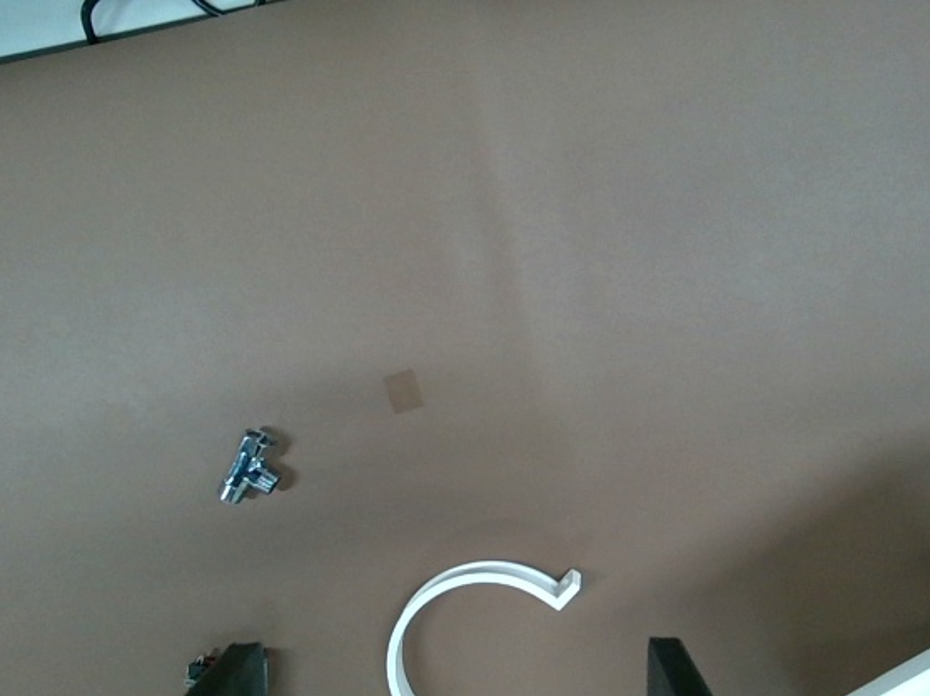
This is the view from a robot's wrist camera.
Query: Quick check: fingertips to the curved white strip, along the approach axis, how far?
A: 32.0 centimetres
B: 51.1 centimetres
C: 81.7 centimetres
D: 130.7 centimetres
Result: A
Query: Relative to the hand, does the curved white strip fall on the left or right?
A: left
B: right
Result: B
